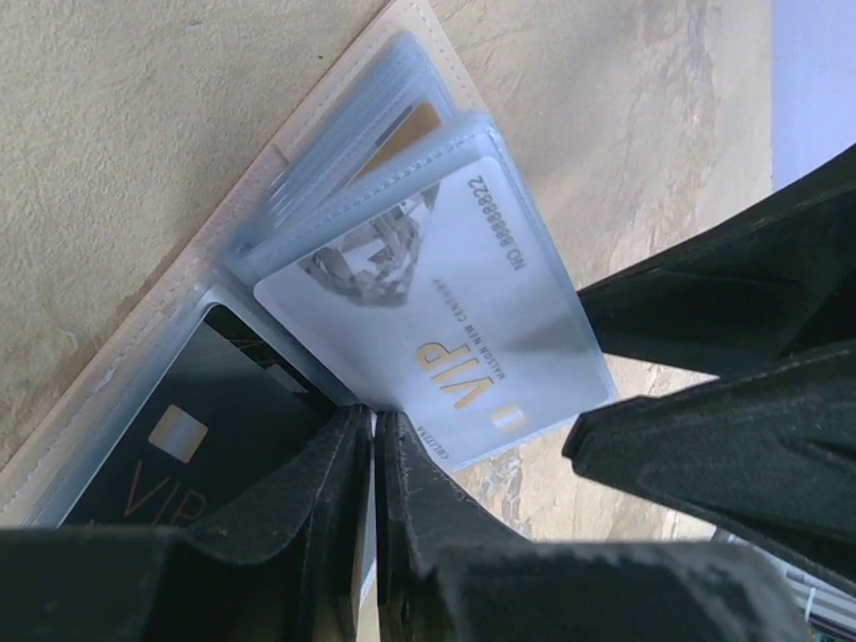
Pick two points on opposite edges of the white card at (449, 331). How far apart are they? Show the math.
Real size ≈ 5.7 cm
Edge pixels: (350, 387), (563, 268)
Apparent size = √((563 − 350)² + (387 − 268)²) = 244 px
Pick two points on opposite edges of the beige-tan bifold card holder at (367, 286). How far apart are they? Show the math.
Real size ≈ 10.2 cm
Edge pixels: (42, 421), (526, 189)
Apparent size = √((526 − 42)² + (421 − 189)²) = 537 px
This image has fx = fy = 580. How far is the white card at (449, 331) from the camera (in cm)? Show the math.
Distance = focal length × real size ÷ apparent size = 580 × 5.7 ÷ 244 = 13.5 cm
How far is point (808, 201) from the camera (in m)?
0.125
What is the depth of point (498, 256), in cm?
12.2
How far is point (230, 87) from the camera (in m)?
0.119
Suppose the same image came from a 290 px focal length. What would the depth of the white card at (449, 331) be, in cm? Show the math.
Distance = focal length × real size ÷ apparent size = 290 × 5.7 ÷ 244 = 6.8 cm
